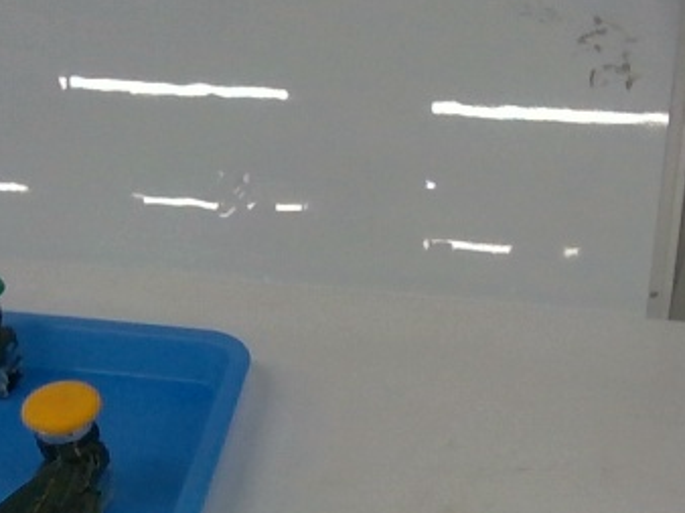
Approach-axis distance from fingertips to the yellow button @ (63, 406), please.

247 mm

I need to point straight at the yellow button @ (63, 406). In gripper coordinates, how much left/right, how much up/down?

Left 157 mm, down 179 mm

